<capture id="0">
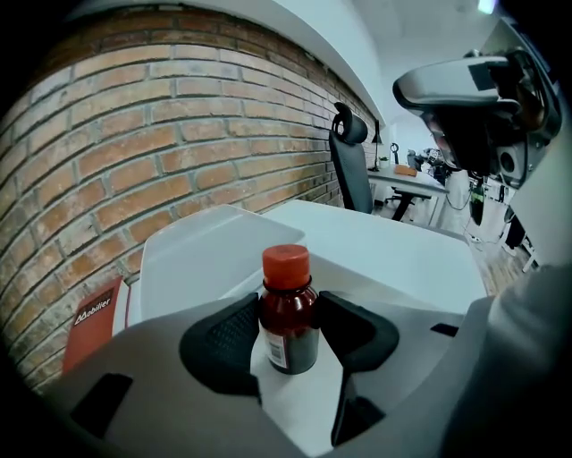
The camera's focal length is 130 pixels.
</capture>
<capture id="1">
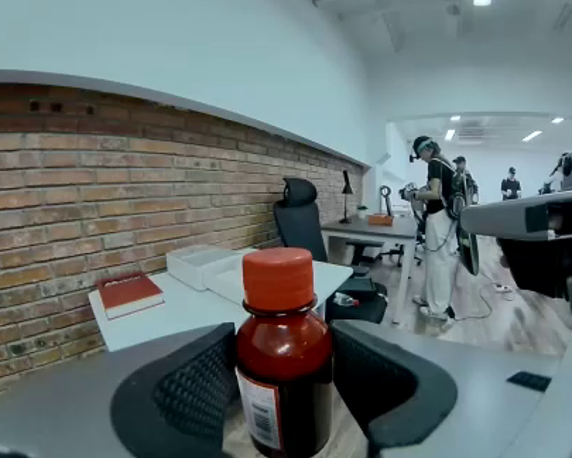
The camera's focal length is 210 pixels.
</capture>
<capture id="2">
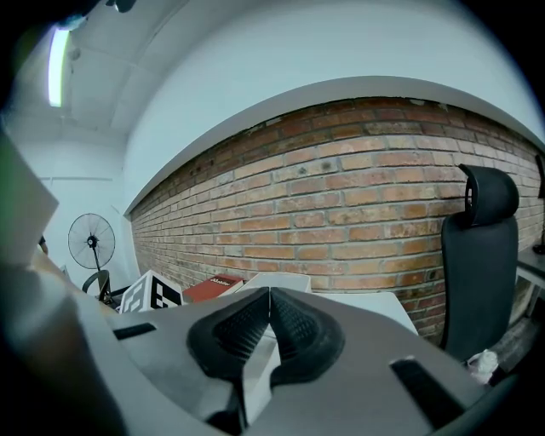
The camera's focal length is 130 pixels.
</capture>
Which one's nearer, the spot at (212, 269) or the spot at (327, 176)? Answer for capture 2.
the spot at (327, 176)
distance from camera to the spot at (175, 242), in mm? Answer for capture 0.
~178 mm
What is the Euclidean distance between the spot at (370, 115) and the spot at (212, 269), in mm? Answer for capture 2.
~974 mm
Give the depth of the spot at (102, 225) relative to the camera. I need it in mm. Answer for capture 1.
~577 mm
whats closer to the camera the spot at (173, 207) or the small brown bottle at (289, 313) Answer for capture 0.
the small brown bottle at (289, 313)
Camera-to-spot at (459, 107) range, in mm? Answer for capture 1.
~1965 mm
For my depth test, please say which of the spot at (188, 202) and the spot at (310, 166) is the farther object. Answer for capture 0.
the spot at (310, 166)
